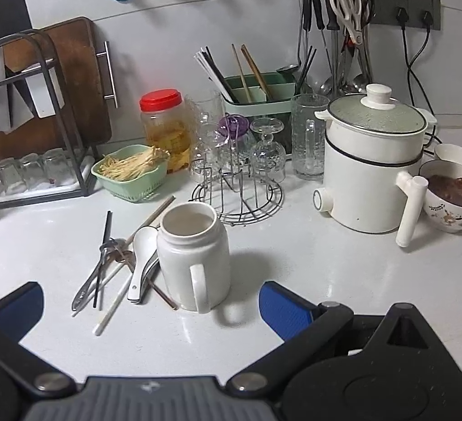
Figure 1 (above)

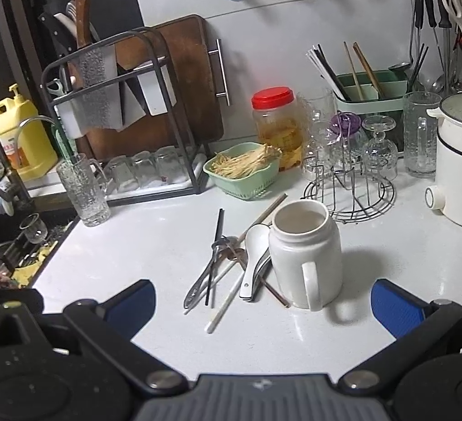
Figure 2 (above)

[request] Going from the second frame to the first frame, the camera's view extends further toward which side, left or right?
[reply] Right
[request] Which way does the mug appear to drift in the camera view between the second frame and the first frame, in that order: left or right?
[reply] Left
